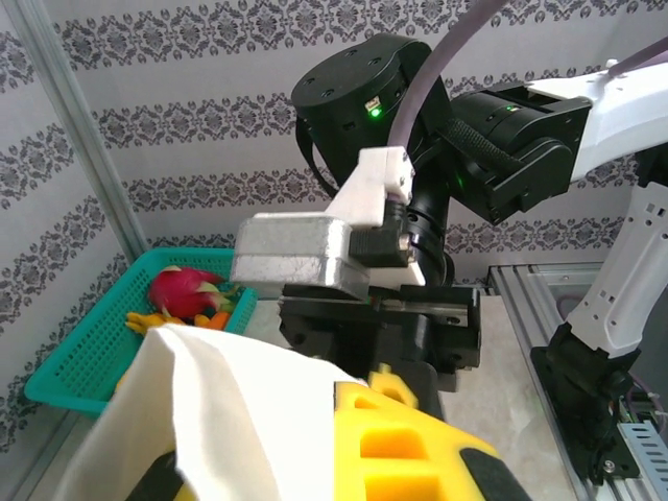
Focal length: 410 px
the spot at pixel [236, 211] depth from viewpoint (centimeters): 80.1
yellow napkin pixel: not in frame
